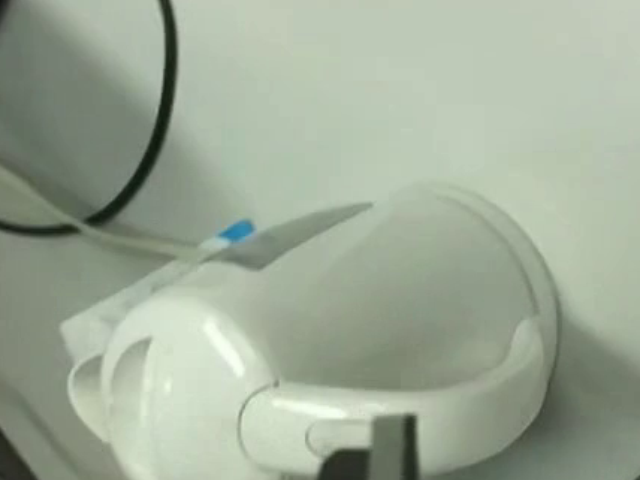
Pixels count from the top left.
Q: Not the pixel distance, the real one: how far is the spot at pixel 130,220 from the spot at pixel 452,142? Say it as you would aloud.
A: Eleven inches.
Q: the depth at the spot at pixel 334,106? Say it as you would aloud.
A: Twenty-eight inches.
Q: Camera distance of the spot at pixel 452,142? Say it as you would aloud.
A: Twenty-seven inches.
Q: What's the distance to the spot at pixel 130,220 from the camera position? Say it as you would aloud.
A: Thirty-four inches.
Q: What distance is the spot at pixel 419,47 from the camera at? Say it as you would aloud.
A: Twenty-seven inches.
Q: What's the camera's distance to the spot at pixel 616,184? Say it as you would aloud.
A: Twenty-four inches.
